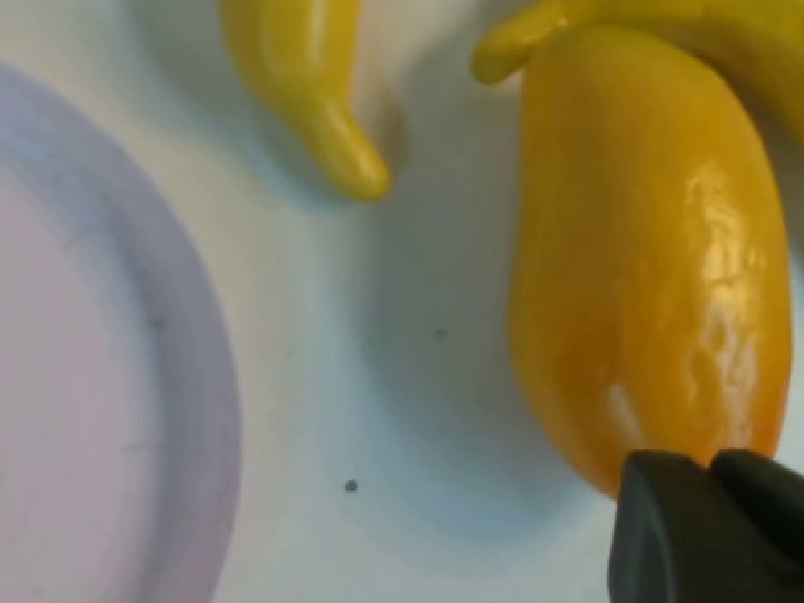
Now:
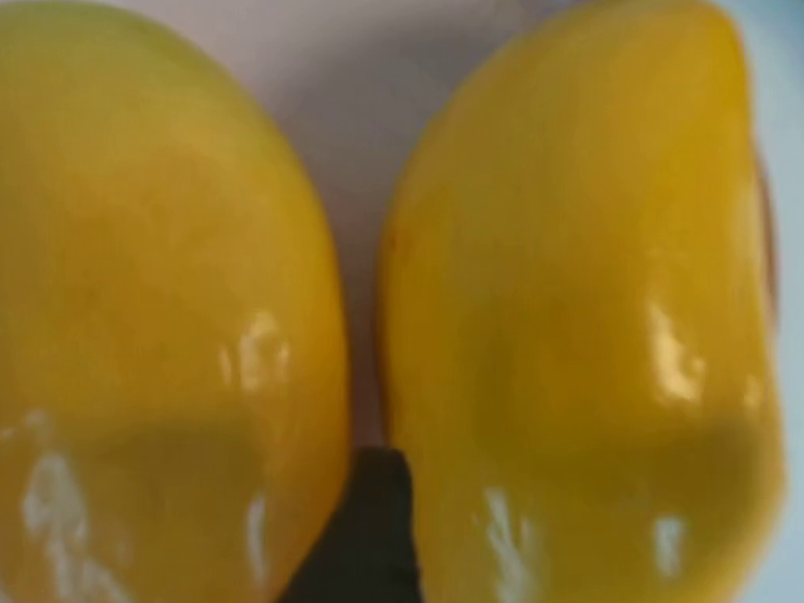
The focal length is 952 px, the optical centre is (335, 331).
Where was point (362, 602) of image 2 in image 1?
on the gripper
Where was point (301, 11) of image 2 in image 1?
out of view
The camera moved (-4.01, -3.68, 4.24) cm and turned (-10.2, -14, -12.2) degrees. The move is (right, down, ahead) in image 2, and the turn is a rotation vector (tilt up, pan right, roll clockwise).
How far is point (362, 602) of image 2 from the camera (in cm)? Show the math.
In image 1: it moves with the camera, so can't triangulate
Depth by eye ~ 8.0 cm
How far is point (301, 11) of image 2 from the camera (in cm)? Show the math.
In image 1: out of view, so can't triangulate
Depth by eye ~ 18.7 cm
